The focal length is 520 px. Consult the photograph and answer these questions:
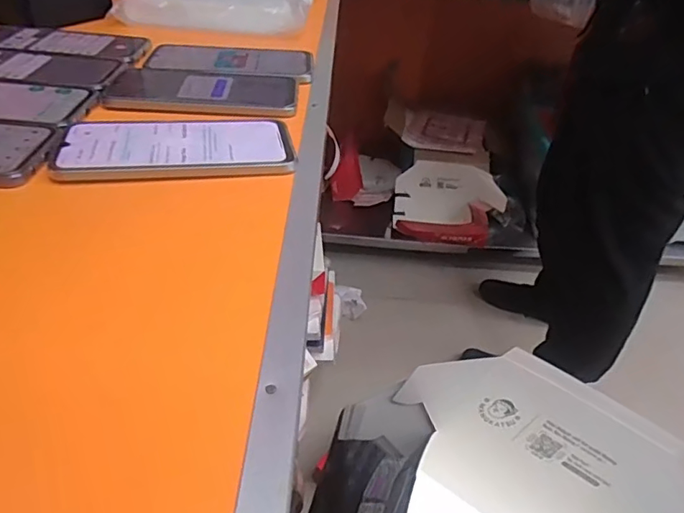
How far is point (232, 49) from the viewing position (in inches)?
22.37

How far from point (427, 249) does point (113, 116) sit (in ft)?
4.448

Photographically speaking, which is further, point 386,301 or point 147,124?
point 386,301

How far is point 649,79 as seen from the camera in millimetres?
791

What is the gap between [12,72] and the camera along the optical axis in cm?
48.1

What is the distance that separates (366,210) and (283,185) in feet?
4.479

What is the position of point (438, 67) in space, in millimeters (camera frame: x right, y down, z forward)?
(348, -680, 1906)

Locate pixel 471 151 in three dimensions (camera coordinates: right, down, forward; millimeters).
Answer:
(418, -339, 1708)

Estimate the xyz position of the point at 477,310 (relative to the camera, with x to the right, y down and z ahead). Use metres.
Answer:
(0.400, 0.159, 1.565)

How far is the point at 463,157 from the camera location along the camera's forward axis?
1672mm

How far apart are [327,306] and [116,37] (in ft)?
2.175

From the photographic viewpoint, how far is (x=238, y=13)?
65.2 centimetres

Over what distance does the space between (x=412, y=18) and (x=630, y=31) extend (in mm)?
1168

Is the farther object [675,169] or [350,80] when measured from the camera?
[350,80]

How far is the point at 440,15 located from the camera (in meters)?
1.793

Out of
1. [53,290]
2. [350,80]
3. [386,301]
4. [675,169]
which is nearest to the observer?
[53,290]

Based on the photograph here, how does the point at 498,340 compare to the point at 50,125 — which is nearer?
the point at 50,125

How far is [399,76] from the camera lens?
6.455 feet

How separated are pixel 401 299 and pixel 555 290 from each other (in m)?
0.436

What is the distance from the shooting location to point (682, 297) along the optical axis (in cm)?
167.7

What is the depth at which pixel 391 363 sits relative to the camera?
3.593 feet

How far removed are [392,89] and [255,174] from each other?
69.04 inches

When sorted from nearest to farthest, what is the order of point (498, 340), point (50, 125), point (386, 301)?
point (50, 125)
point (498, 340)
point (386, 301)
